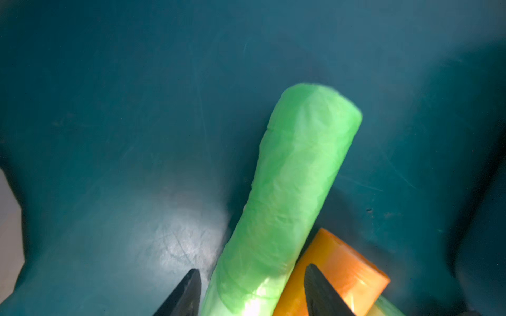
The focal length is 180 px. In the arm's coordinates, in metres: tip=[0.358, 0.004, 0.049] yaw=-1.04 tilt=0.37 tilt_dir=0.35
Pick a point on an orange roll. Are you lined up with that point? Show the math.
Orange roll: at (359, 281)
Spot straight below the gripper: (249, 269)
Error right in the image: about 0.063 m
Error up in the image: about -0.010 m
Image right, in the arm's axes = (cos(yaw), sin(yaw)) = (cos(-1.04), sin(-1.04)) = (0.506, -0.862)
Image up, in the arm's axes = (-sin(yaw), cos(yaw)) = (0.862, 0.506)
Move = error right * image right + error up * image up = 0.063 * (0.506, -0.862) + (-0.010) * (0.862, 0.506) = (0.023, -0.059) m
New position = tip + move = (0.358, 0.004) + (0.023, -0.059) = (0.381, -0.055) m
Distance to move = sqrt(0.023^2 + (-0.059)^2) = 0.063 m
Lined up (within 0.02 m)? 0.063 >= 0.02, so no
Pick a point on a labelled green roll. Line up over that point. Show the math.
Labelled green roll: at (315, 120)
Spot straight below the gripper: (249, 269)
Error right in the image: about 0.031 m
Error up in the image: about 0.073 m
Image right, in the arm's axes = (cos(yaw), sin(yaw)) = (cos(-1.04), sin(-1.04)) = (0.506, -0.862)
Image up, in the arm's axes = (-sin(yaw), cos(yaw)) = (0.862, 0.506)
Move = error right * image right + error up * image up = 0.031 * (0.506, -0.862) + 0.073 * (0.862, 0.506) = (0.079, 0.010) m
New position = tip + move = (0.358, 0.004) + (0.079, 0.010) = (0.437, 0.014) m
Distance to move = sqrt(0.079^2 + 0.010^2) = 0.080 m
Lined up to begin with (within 0.02 m)? 0.080 >= 0.02, so no
